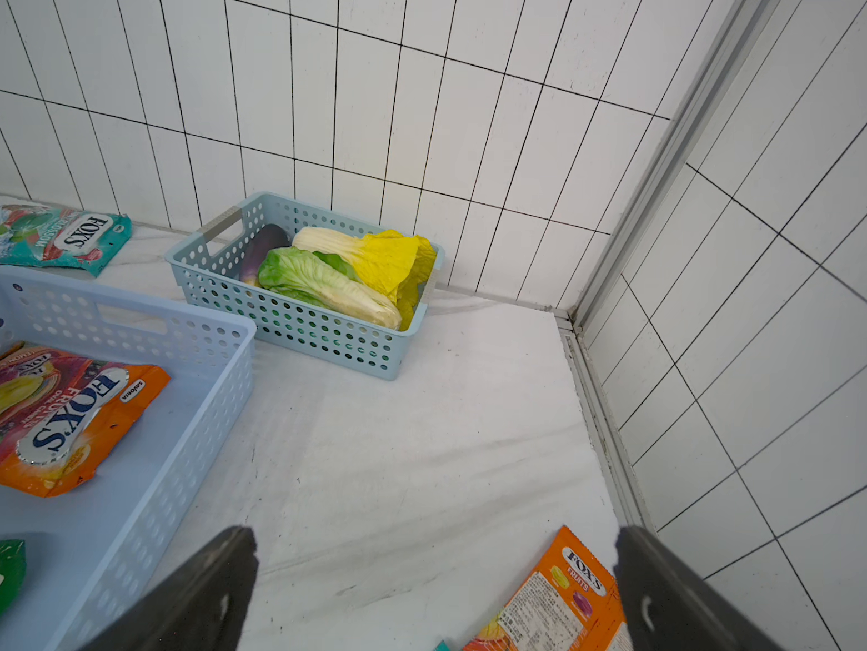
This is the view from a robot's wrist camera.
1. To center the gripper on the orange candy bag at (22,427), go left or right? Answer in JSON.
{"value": "left"}
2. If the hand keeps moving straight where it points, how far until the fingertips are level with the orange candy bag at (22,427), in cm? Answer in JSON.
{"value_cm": 17.1}
